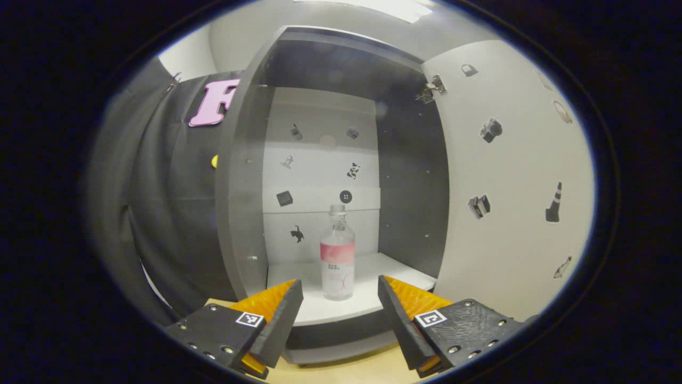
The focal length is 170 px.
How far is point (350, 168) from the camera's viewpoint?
1.700ft

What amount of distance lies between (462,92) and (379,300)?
49.4cm

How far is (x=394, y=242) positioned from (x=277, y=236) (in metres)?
0.34

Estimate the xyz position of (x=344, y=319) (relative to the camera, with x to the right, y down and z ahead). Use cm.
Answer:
(0.8, 23.8, 21.1)

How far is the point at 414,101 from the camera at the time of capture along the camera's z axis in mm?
359

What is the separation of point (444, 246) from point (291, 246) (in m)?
0.40

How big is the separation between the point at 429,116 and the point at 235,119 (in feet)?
1.27

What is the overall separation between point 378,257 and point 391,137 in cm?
42.9

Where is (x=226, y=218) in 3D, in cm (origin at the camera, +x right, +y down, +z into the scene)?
(-11.4, 2.7, 14.1)

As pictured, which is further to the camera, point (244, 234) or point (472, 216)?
point (472, 216)

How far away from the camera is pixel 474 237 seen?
8.99 inches

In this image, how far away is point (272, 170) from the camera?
43.9 cm

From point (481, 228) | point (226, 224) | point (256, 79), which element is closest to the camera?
point (226, 224)

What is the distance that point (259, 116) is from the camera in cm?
27.3

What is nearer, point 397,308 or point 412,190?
point 397,308

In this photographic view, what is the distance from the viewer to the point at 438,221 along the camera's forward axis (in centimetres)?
32.5

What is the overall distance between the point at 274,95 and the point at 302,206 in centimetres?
41.5

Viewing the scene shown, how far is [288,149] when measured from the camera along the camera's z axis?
0.46 meters

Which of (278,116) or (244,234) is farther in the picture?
(278,116)

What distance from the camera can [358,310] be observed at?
232 mm

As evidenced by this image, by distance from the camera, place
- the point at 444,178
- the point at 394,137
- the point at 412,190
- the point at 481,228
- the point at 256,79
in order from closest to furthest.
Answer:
the point at 256,79, the point at 481,228, the point at 444,178, the point at 412,190, the point at 394,137

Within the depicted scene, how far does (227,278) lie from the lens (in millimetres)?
509

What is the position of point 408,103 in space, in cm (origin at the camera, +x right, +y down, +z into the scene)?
(18.8, -28.4, 38.0)
